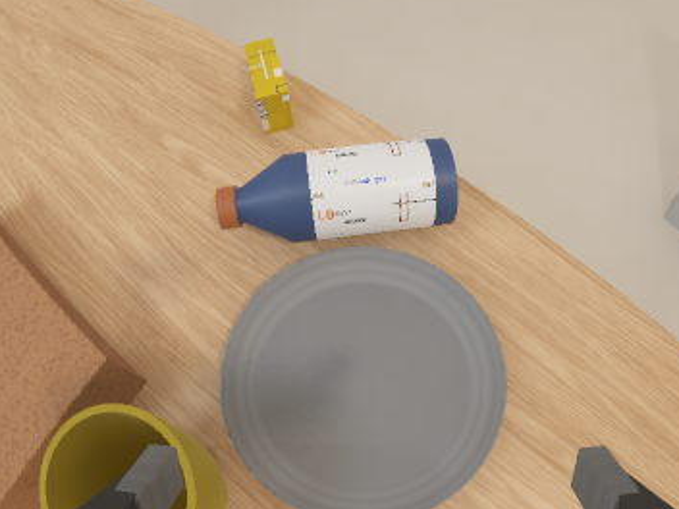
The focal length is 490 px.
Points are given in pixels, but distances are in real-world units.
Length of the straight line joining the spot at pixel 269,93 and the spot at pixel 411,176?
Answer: 14cm
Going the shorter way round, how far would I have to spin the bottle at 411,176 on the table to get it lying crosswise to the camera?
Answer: 7°
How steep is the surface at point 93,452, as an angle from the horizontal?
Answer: 87°
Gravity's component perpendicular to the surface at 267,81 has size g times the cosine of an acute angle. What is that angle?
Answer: 0°
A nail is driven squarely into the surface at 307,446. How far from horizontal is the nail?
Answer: 90°
